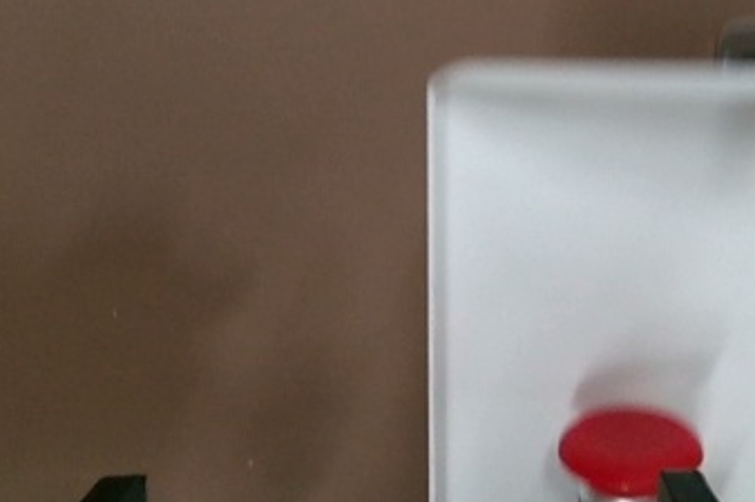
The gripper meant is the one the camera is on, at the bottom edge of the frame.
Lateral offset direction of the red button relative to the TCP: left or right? Right.
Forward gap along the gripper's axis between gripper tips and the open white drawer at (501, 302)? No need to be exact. About 72 mm.
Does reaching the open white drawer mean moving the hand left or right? Right.
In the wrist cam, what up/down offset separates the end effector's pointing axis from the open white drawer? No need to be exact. Up by 17 mm.
